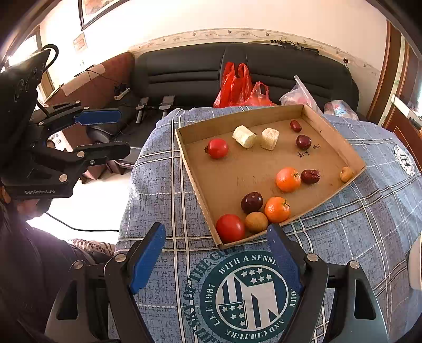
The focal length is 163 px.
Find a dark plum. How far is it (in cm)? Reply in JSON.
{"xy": [252, 202], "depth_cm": 19.2}
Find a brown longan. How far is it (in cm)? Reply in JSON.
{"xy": [256, 222], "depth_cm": 17.8}
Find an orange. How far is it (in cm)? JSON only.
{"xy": [277, 209], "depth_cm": 17.8}
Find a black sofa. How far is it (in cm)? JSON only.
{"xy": [261, 65], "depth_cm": 84.2}
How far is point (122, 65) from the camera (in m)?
1.006
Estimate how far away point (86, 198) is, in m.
1.100
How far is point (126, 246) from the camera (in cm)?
17.9
